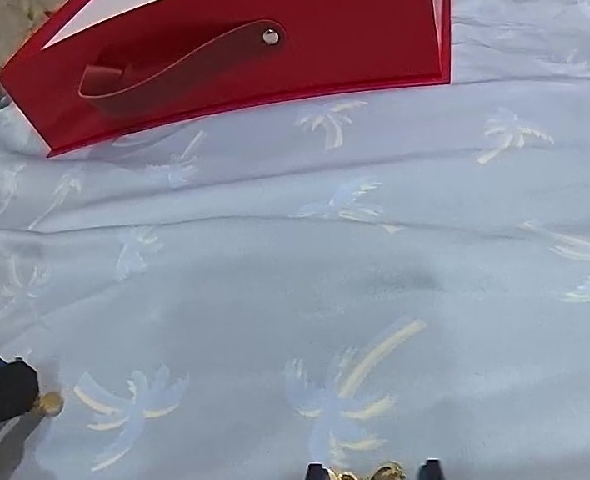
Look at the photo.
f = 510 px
straight-line distance the point at (x=132, y=120) to the point at (x=148, y=474) (centimetres): 28
measured depth of the point at (x=368, y=383) (centimetres): 14
dist the point at (x=430, y=241) to the point at (x=365, y=457) (centimetres): 8
the point at (x=132, y=120) farther than the point at (x=430, y=241) by (centimetres): 18
the point at (x=225, y=94) / the point at (x=368, y=383) distance (centimetres): 24
nearer to lens (the point at (x=365, y=457) / the point at (x=225, y=94)): point at (x=365, y=457)
range to the point at (x=567, y=3) (centimetres): 34
